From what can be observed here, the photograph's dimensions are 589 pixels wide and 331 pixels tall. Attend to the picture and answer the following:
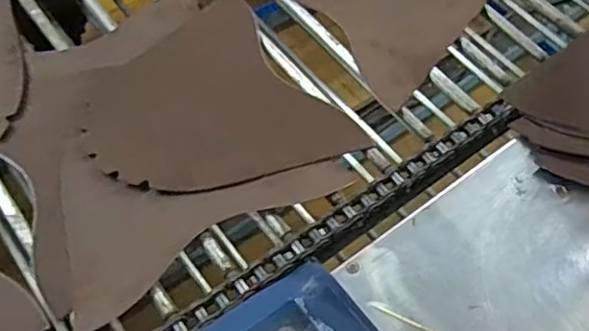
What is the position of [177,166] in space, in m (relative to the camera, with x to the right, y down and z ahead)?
(-0.104, 0.002, 0.566)

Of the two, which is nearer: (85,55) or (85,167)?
(85,167)

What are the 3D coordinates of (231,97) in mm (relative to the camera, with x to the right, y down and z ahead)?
(-61, -67, 615)

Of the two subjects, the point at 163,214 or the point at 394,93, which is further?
the point at 394,93

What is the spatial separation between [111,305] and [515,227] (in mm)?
340

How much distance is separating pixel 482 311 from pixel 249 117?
29.1 centimetres

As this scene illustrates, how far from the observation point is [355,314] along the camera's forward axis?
18.09 inches

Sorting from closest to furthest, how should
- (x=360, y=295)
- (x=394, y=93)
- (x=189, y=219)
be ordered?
(x=360, y=295)
(x=189, y=219)
(x=394, y=93)

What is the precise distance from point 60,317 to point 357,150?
28.6cm

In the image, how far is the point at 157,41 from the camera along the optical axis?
651 mm

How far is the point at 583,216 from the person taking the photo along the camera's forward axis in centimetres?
49.3

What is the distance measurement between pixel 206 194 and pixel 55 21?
0.279 meters

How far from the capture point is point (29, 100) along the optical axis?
0.615 metres

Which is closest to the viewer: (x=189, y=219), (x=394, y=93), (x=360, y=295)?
(x=360, y=295)

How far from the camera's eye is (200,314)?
493mm

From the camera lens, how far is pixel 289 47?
64.5 centimetres

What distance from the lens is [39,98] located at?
2.018 feet

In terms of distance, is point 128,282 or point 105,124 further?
point 105,124

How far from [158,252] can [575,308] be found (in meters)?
0.347

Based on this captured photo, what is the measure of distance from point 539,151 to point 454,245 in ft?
0.430

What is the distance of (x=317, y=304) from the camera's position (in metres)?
0.465

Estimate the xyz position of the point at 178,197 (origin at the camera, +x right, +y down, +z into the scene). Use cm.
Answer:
(-10.1, 2.9, 54.9)

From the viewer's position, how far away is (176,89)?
618mm
